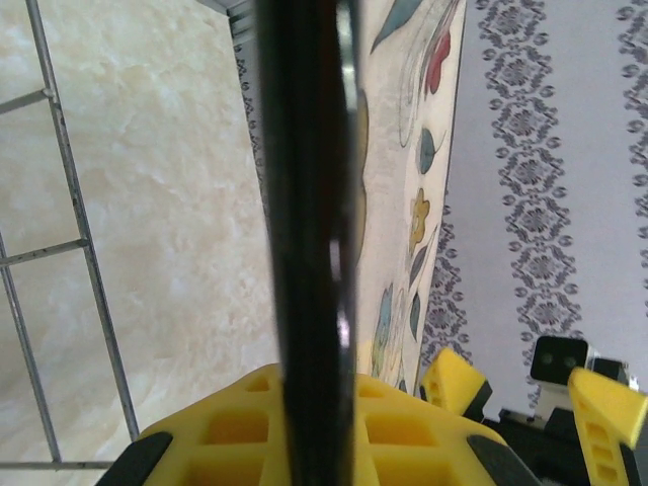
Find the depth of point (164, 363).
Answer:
Depth: 37.0 cm.
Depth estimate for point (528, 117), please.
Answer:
Depth: 47.2 cm.
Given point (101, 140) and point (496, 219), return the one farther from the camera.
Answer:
I'd go with point (496, 219).
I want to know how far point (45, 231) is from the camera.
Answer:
The depth is 28.7 cm.
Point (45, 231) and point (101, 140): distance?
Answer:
Somewhere around 9.6 cm.
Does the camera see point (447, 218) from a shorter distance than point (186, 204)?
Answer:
No
